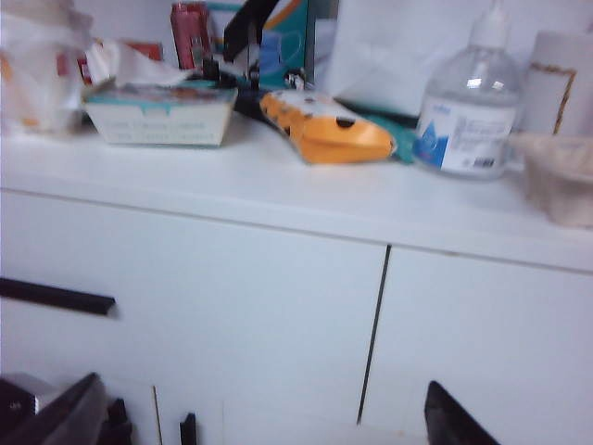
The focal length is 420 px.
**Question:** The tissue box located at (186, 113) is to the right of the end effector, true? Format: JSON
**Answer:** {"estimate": false}

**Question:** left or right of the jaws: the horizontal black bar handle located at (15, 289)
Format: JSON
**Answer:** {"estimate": "left"}

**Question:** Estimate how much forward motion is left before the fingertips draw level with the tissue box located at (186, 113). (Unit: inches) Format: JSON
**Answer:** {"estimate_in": 12.5}

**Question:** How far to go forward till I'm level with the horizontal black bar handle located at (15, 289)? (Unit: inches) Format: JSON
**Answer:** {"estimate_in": 8.6}

